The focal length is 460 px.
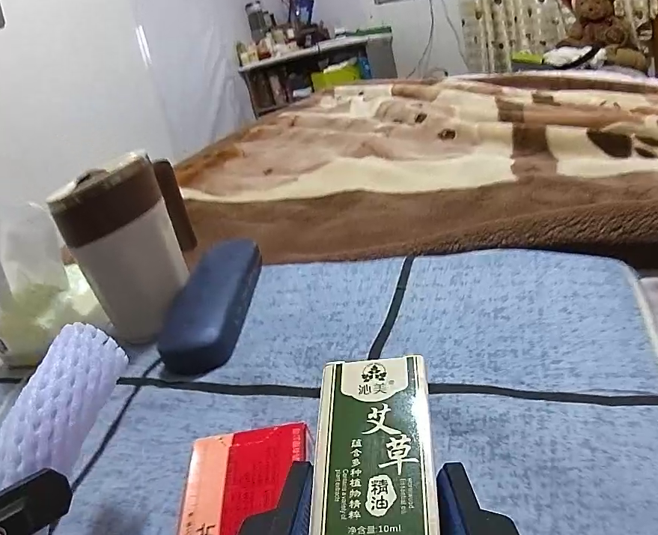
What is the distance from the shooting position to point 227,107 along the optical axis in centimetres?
220.9

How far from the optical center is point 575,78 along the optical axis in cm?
119.7

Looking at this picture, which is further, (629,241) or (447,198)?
(447,198)

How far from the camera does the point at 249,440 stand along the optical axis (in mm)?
200

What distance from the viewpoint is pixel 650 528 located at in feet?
0.39

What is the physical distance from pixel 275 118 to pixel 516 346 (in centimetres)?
114.5

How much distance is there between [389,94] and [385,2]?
55.92 inches

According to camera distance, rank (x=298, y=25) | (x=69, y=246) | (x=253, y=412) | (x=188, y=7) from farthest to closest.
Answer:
(x=298, y=25) → (x=188, y=7) → (x=69, y=246) → (x=253, y=412)

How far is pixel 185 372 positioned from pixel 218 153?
795 mm

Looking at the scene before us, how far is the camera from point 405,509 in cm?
9.0

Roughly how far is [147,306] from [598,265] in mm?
323

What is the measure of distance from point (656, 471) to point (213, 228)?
583 millimetres

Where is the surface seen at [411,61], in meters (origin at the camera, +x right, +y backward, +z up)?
(0.426, -2.387, 1.174)

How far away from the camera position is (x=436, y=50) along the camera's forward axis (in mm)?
2307

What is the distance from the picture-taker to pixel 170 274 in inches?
13.16

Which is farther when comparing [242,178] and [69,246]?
[242,178]

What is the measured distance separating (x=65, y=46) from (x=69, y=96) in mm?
197

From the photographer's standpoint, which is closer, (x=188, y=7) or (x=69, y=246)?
(x=69, y=246)

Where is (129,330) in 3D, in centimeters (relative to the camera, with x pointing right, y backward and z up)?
(-15.6, -33.5, -4.3)

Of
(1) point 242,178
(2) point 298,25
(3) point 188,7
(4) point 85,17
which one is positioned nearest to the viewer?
(1) point 242,178

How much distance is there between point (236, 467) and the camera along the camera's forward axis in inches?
7.31

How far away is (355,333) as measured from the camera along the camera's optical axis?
0.900 ft

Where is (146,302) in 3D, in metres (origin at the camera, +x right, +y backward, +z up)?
(-0.136, -0.326, -0.021)
